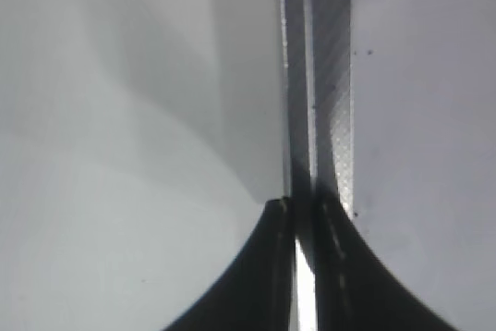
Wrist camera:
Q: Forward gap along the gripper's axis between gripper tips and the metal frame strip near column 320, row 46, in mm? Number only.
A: 10
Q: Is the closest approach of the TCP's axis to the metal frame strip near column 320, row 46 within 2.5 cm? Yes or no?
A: No
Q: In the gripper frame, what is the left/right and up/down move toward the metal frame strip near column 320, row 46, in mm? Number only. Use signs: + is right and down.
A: 3, -51
